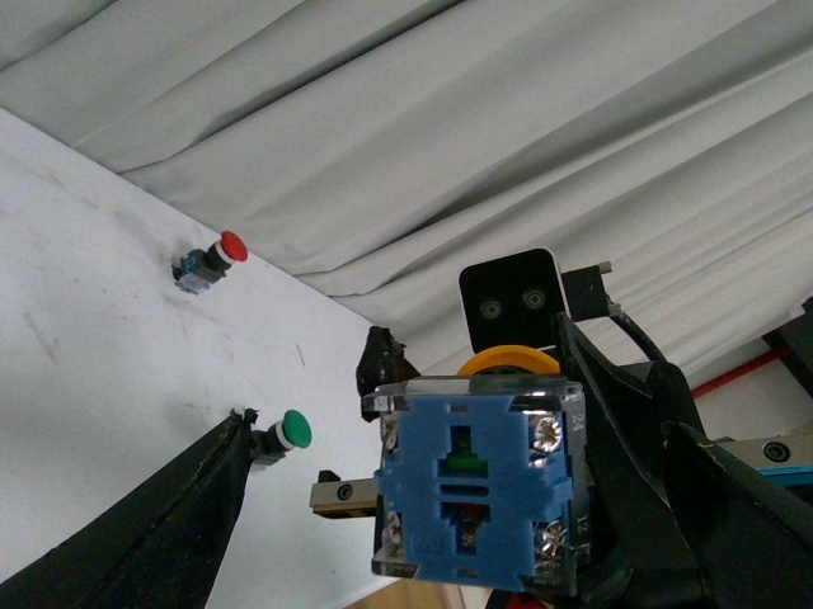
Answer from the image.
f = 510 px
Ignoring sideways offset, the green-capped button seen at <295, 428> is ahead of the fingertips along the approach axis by 269 millimeters.
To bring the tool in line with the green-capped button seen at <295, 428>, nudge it left.
